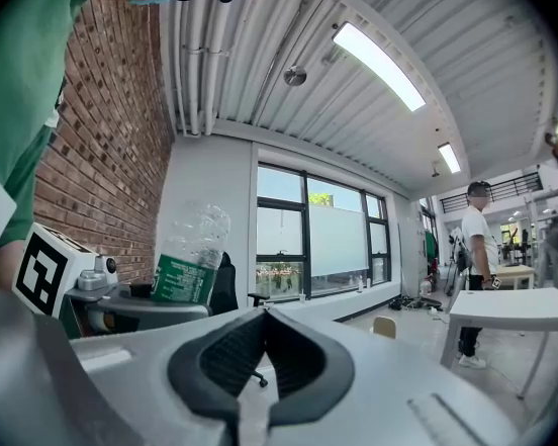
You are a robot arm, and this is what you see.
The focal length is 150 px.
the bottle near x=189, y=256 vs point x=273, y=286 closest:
The bottle near x=189, y=256
